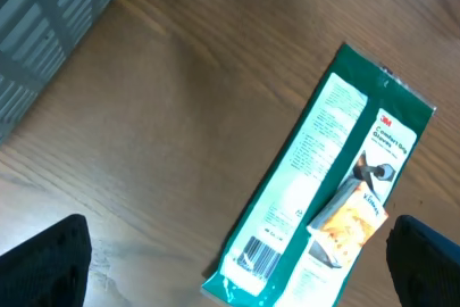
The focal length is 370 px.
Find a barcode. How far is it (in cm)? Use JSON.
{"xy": [257, 260], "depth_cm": 35.9}
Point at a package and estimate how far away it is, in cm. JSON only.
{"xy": [350, 143], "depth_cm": 40.4}
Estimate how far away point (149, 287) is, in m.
0.34
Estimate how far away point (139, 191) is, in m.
0.35
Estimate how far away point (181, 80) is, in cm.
37.3
